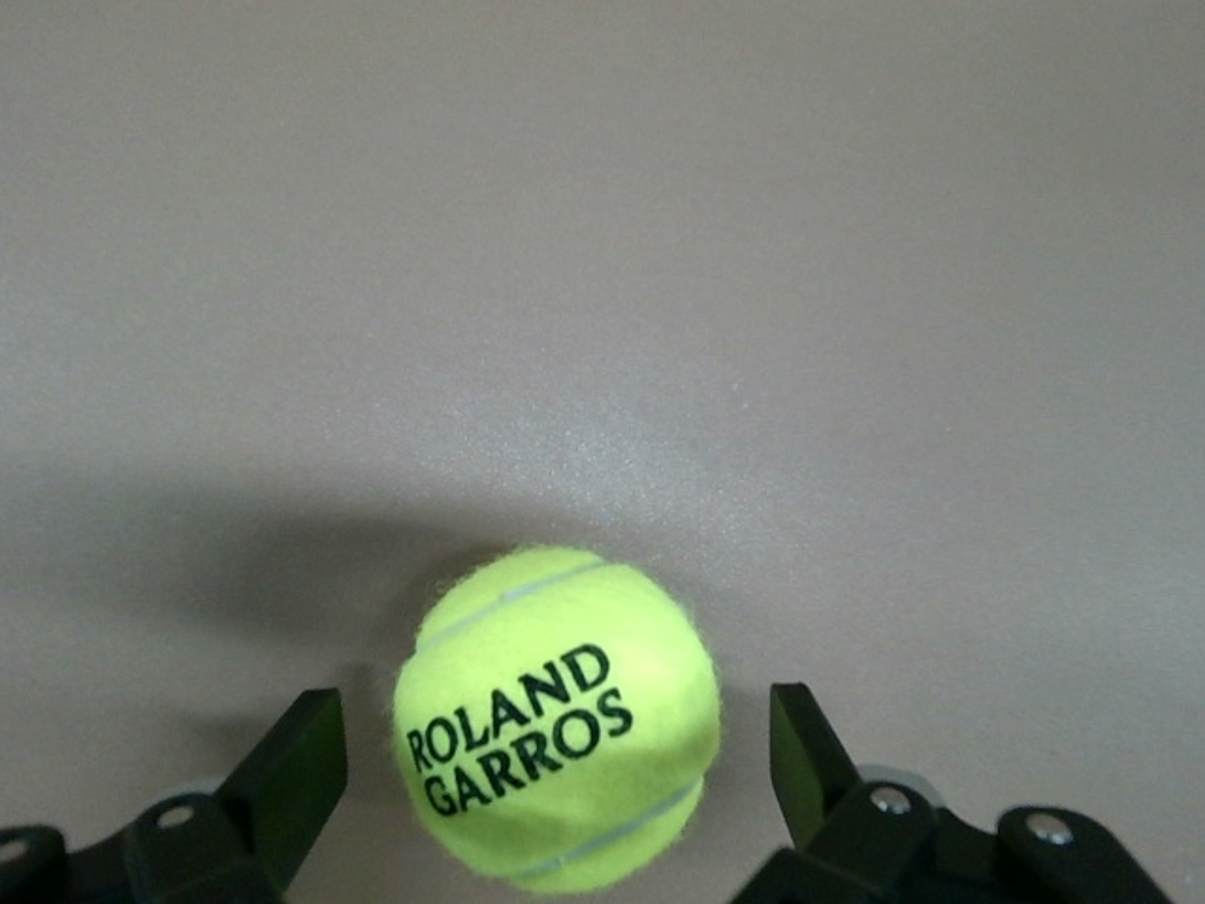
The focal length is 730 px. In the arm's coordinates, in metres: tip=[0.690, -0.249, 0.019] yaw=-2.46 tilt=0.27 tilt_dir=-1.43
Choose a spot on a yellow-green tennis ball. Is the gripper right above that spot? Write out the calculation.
Yellow-green tennis ball: pixel (558, 692)
Going straight down, the gripper lands at: (558, 720)
Error right in the image: about -0.003 m
Error up in the image: about 0.014 m
Image right, in the arm's axes = (cos(yaw), sin(yaw)) = (cos(-2.46), sin(-2.46)) = (-0.777, -0.630)
Image up, in the arm's axes = (-sin(yaw), cos(yaw)) = (0.630, -0.777)
Move = error right * image right + error up * image up = -0.003 * (-0.777, -0.630) + 0.014 * (0.630, -0.777) = (0.011, -0.009) m
Target = tip + move = (0.690, -0.249) + (0.011, -0.009) = (0.701, -0.258) m
Distance to move = sqrt(0.011^2 + (-0.009)^2) = 0.014 m
Lined up (within 0.02 m)? 0.014 < 0.02, so yes
